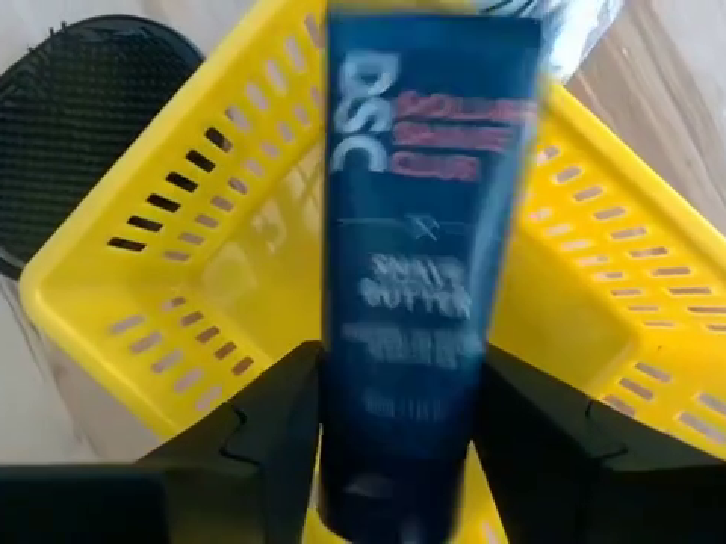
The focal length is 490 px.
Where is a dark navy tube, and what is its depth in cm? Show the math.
Location: (418, 259)
Edge pixels: (324, 274), (498, 277)
Apparent size = √((498 − 324)² + (277 − 274)²) = 174 px
True size ≈ 2.8 cm
Distance = focal length × true size ÷ apparent size = 490 × 2.8 ÷ 174 = 7.9 cm
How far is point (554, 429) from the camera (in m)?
0.07
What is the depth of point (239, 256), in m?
0.16
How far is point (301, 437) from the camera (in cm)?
7.9
